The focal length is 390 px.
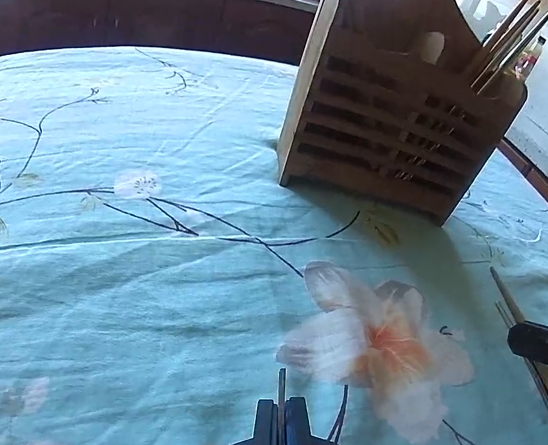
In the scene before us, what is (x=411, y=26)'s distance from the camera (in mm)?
258

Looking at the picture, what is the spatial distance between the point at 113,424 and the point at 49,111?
0.296m

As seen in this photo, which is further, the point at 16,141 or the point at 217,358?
the point at 16,141

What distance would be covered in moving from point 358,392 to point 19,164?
0.886 feet

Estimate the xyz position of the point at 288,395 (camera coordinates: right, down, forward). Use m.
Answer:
(0.007, 0.076, 0.160)

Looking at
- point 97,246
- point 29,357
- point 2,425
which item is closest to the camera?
point 2,425

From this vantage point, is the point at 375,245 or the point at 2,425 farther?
the point at 375,245

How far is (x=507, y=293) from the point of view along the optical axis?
276 mm

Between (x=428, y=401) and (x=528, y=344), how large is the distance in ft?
0.228

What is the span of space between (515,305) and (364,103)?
0.196m

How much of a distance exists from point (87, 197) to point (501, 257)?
1.118 feet

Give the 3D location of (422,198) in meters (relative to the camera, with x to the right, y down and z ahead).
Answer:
(0.119, -0.023, 0.303)

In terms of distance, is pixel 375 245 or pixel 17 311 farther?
pixel 375 245

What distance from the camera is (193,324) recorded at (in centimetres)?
17.7

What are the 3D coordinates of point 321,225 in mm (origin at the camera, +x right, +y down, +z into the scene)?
(32, 2, 267)

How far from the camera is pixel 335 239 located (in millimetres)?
260

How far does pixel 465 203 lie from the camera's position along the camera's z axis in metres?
0.377

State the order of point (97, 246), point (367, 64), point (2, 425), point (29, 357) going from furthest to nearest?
point (367, 64) → point (97, 246) → point (29, 357) → point (2, 425)

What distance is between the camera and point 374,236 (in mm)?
275

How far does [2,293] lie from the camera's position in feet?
0.521

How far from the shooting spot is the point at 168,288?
190 millimetres

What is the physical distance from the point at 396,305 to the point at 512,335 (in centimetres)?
7.5

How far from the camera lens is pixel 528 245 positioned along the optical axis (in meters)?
0.363
